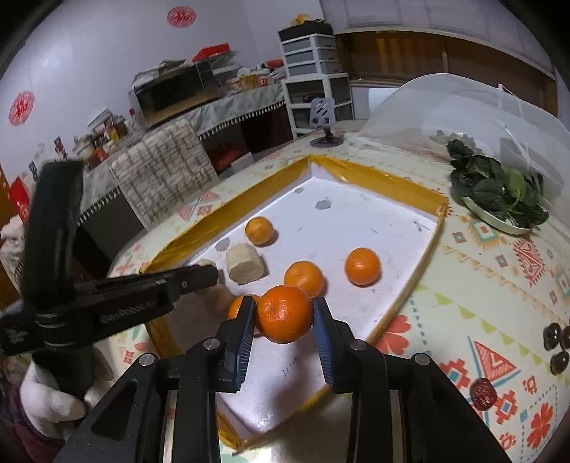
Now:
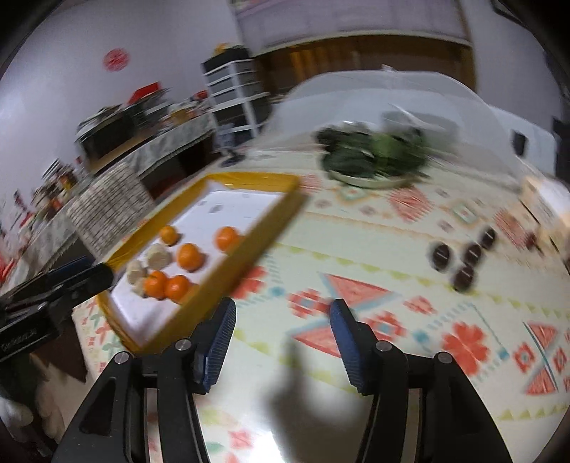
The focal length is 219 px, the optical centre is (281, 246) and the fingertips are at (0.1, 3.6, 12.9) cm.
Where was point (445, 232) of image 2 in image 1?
[553, 304]
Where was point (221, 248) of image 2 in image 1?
[357, 279]
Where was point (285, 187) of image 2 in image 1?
[428, 206]
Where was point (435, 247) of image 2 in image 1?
[549, 324]
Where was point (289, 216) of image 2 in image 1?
[433, 248]
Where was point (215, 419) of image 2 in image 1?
out of view
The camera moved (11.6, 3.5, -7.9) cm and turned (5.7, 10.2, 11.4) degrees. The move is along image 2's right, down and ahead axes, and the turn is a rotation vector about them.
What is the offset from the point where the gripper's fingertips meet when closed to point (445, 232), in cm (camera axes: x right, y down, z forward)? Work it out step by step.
Same point in image 1: (553, 304)
Lens distortion: too large to triangulate
Estimated depth ≈ 22.3 cm
Right of the camera ≈ 21.0 cm
Down from the camera ≈ -1.8 cm
Offset = (right, down, depth) - fingertips = (21.0, -1.8, 22.3) - (0.1, 3.6, 12.9) = (20.9, -5.4, 9.4) cm
Between the fingers? no
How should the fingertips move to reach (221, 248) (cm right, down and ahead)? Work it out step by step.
Same point in image 1: (357, 279)
Lens distortion: small
Corrected for the turn = (357, 279) rotated by (-5.7, -10.2, -11.4) degrees = (323, 288)
Parallax in x = 323 - 221 = 102 px
Pixels from centre = 323 - 281 = 42 px
Depth = (focal length · move right - pixels from centre · move ahead) / parallax = (219 · 11.6 - 42 · (-7.9)) / 102 = (2540.4 - (-331.8)) / 102 = 2872.2 / 102 = 28.2 cm
Right of the camera ≈ -7.9 cm
Down from the camera ≈ 0.3 cm
Offset = (right, down, depth) - fingertips = (-7.9, 0.3, 28.2) - (0.1, 3.6, 12.9) = (-8.0, -3.3, 15.3) cm
Between the fingers? no
